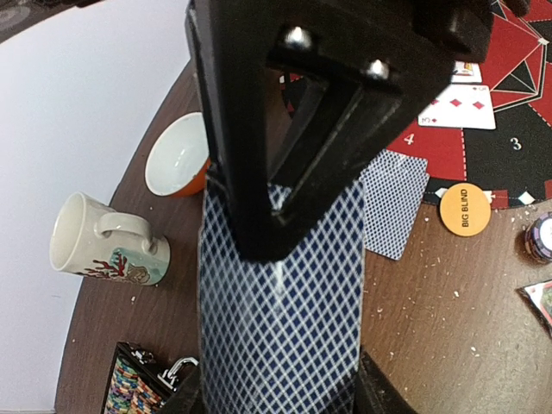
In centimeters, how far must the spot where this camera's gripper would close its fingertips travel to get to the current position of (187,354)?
26.0

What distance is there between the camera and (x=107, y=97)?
1.396 ft

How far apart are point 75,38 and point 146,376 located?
0.524m

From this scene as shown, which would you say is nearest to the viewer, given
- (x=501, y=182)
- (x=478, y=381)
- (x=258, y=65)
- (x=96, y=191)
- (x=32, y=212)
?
(x=258, y=65)

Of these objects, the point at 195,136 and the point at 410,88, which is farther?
the point at 195,136

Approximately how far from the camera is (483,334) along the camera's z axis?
189 millimetres

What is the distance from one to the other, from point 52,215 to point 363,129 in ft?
1.740

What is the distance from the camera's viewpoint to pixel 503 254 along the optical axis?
0.661 ft

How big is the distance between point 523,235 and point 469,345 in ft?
0.353

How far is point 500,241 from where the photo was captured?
0.206 metres

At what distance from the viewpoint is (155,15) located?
0.443 m

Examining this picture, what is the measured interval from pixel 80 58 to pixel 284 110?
1.218 ft

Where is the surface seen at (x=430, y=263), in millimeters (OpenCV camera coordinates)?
(128, 42, 229)

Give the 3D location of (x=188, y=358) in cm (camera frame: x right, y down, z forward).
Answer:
(-10.7, 15.9, 28.5)

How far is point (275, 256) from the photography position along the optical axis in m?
0.082

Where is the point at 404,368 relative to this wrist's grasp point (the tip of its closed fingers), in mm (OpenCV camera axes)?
(100, 77, 114)

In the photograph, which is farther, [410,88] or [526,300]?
[526,300]

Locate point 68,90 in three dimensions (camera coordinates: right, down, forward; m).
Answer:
(-0.362, -0.208, 0.362)

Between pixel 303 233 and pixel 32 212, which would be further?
pixel 32 212

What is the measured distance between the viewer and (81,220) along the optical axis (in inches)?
11.47

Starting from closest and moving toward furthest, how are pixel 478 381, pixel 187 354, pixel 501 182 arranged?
1. pixel 478 381
2. pixel 501 182
3. pixel 187 354

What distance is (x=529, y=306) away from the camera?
17.7 cm

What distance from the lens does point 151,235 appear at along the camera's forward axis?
0.914ft

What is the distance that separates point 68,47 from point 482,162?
0.604 m

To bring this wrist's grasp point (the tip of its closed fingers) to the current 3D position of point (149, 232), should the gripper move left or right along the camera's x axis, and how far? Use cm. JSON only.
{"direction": "left", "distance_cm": 13.9}

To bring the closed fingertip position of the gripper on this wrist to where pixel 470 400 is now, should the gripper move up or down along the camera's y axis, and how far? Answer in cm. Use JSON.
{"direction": "down", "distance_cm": 10.1}
